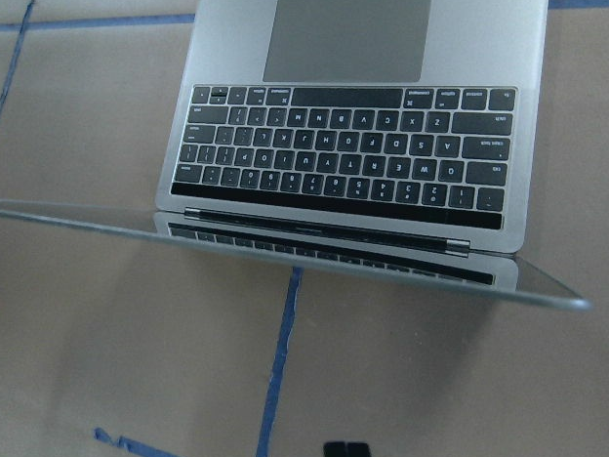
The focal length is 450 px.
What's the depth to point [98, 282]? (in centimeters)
Point [98, 282] sits about 42.4 centimeters away.
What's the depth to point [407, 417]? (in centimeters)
Point [407, 417] sits about 31.4 centimeters away.
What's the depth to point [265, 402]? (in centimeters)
Point [265, 402] sits about 34.9 centimeters away.
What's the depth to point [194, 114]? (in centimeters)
Point [194, 114] sits about 41.2 centimeters away.
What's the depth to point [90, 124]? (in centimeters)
Point [90, 124] sits about 46.5 centimeters away.
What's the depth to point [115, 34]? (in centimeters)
Point [115, 34] sits about 47.6 centimeters away.
